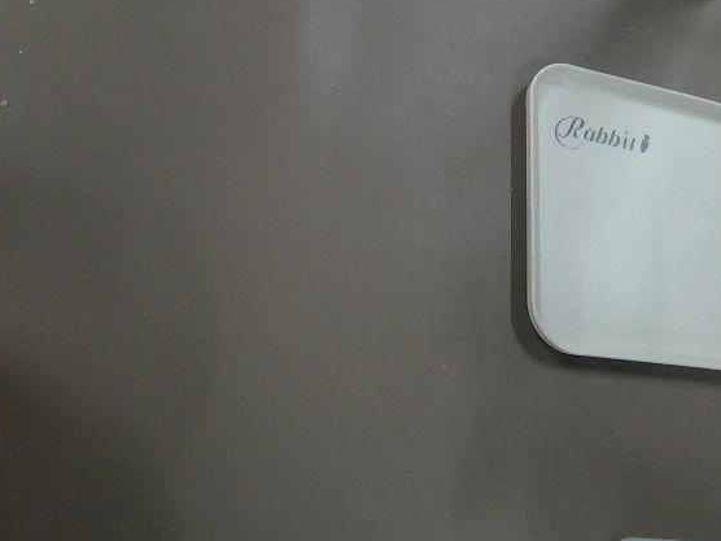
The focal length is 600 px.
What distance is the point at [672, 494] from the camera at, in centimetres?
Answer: 42.4
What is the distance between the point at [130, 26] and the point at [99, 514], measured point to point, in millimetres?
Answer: 290
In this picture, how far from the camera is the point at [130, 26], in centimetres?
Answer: 37.7
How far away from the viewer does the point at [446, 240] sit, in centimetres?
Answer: 41.3
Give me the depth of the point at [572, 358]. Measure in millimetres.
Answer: 423
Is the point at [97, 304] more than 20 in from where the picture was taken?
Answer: No.
